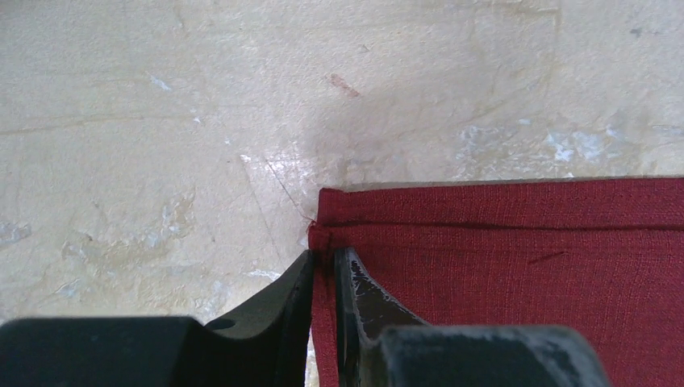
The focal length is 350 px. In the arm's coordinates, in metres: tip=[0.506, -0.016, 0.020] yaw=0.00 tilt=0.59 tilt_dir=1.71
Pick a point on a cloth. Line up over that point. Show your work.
Cloth: at (533, 253)
Spot straight below the gripper: (329, 255)
Offset right in the picture: about 0.085 m
Offset up in the picture: about 0.003 m
Picture right, in the arm's axes = (cos(yaw), sin(yaw)) = (cos(0.00), sin(0.00)) = (1.000, 0.000)
Picture up, in the arm's axes = (-sin(yaw), cos(yaw)) = (0.000, 1.000)
Move = offset right * picture right + offset up * picture up = 0.085 * (1.000, 0.000) + 0.003 * (0.000, 1.000) = (0.085, 0.003) m
New position = tip + move = (0.506, -0.016) + (0.085, 0.003) = (0.591, -0.013) m
Length of the move = sqrt(0.085^2 + 0.003^2) = 0.085 m
Already lined up (within 0.02 m)? 0.085 >= 0.02, so no
